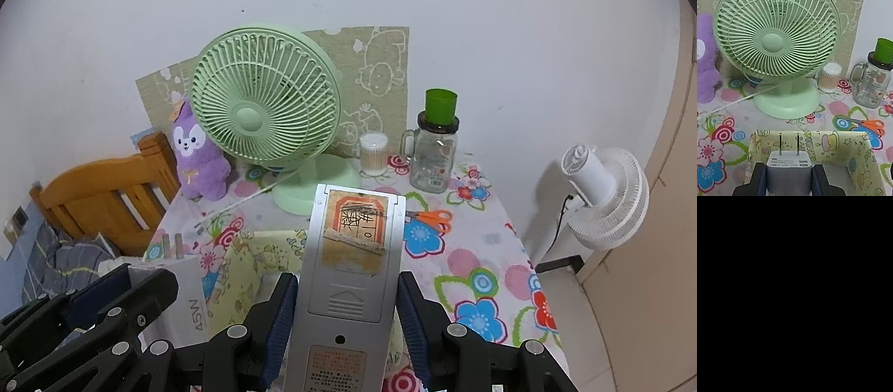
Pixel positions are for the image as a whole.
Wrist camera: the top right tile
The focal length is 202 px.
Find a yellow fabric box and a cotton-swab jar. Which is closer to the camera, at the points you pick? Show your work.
Yellow fabric box: at (866, 176), depth ≈ 29.8 cm
Cotton-swab jar: at (830, 77), depth ≈ 52.5 cm
Compare the depths: 29.8 < 52.5
Closer to the camera: yellow fabric box
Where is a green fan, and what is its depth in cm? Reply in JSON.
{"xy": [777, 41], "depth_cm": 29.7}
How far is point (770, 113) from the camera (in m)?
0.48
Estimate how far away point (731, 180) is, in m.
0.36
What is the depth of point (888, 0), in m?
0.44
